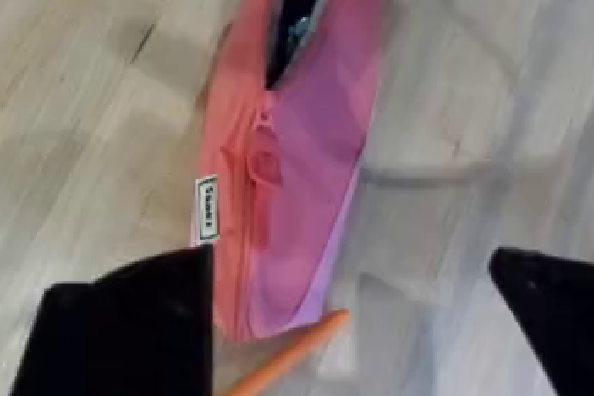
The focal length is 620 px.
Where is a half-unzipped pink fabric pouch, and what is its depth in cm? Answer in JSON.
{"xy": [285, 129], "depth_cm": 30.5}
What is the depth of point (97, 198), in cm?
37.3
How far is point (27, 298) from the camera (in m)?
0.357
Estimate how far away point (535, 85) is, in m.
0.405
